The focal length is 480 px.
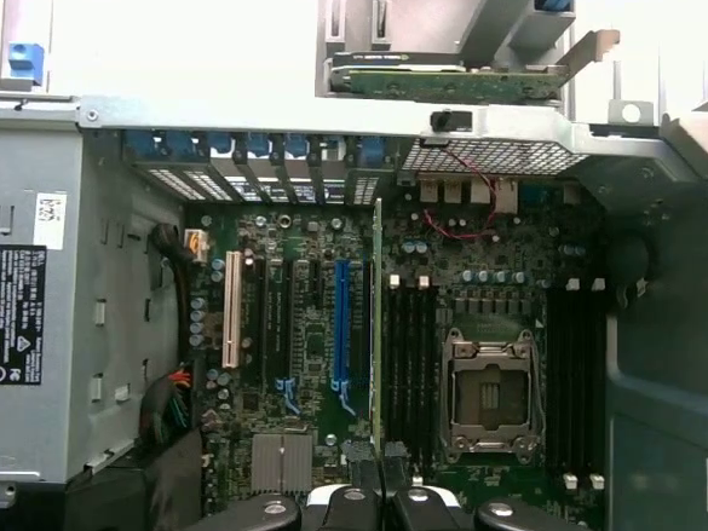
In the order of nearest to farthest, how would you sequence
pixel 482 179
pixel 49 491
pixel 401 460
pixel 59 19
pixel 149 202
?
pixel 401 460 < pixel 49 491 < pixel 149 202 < pixel 482 179 < pixel 59 19

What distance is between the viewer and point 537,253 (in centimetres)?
37.3

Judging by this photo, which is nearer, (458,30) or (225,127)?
(225,127)

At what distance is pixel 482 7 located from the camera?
12.96 inches

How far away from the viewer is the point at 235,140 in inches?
10.20

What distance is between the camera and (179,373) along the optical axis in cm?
32.7

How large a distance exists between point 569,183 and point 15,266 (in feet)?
1.14

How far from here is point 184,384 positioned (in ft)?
1.08

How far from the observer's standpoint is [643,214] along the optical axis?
321 millimetres

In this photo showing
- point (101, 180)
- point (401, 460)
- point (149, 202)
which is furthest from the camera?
point (149, 202)

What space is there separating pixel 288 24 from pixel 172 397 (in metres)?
0.31

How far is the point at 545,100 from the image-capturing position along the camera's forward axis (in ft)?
1.18

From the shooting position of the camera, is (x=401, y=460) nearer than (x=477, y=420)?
Yes

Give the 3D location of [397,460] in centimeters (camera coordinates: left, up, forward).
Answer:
(-1.2, -5.2, 12.5)

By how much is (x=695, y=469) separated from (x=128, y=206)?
14.31 inches

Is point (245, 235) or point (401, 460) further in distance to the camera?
point (245, 235)

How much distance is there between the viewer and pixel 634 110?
0.800 feet

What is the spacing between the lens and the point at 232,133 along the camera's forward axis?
254 mm

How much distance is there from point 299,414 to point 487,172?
22.5 centimetres

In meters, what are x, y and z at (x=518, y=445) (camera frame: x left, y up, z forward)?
(-0.125, -0.137, 0.357)

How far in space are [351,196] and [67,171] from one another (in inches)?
6.86

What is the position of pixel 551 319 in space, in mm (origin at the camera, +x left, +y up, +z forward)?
(-153, -42, 369)

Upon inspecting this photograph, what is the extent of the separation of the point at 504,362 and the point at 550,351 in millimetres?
40
